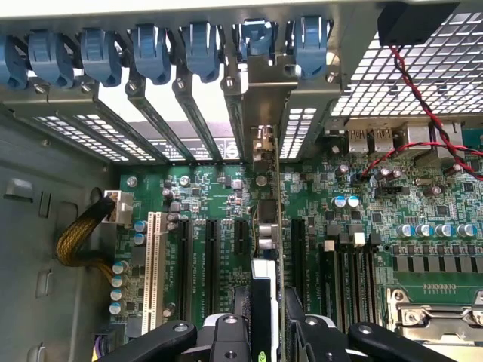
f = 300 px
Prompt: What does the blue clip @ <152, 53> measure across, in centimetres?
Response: 1.2 cm

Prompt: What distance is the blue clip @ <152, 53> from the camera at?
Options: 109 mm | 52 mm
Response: 109 mm

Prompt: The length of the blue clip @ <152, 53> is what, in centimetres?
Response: 2.2 cm

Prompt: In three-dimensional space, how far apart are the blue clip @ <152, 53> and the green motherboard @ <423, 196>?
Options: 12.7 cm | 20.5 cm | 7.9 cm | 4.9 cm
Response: 20.5 cm

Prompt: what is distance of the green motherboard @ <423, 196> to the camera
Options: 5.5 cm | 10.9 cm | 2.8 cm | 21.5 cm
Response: 21.5 cm

